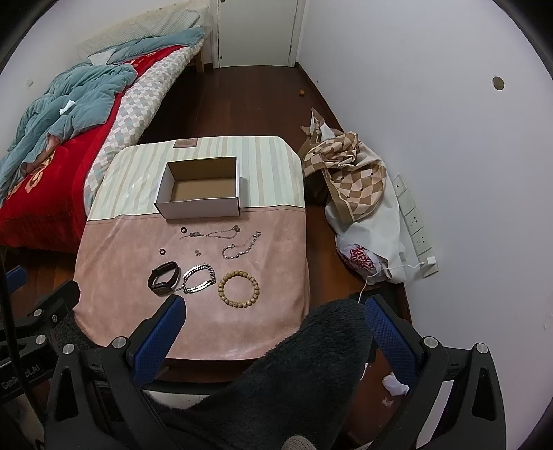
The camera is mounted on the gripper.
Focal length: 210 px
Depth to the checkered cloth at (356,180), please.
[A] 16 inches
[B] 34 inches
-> [B]
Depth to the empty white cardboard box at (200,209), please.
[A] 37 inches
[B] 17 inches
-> [B]
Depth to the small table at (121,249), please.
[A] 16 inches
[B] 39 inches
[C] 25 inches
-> [A]
